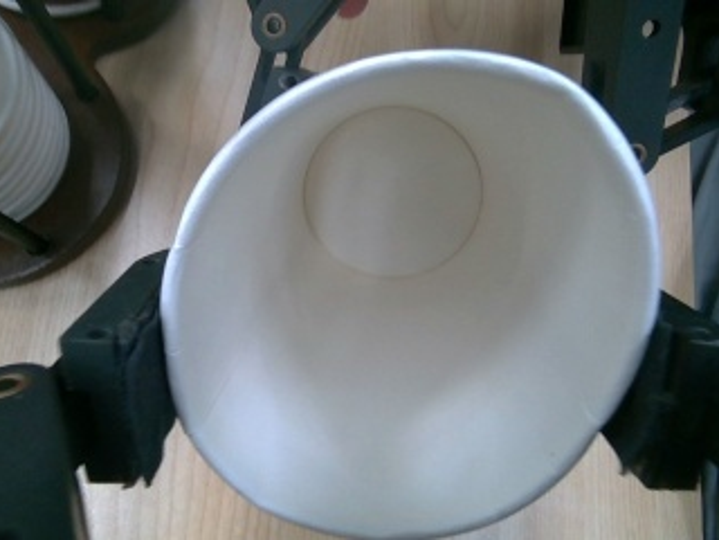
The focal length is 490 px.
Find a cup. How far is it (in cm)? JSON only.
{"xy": [416, 304], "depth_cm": 11.5}
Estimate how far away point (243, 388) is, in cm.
8.7
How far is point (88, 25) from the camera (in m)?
0.20
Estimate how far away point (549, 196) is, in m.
0.08
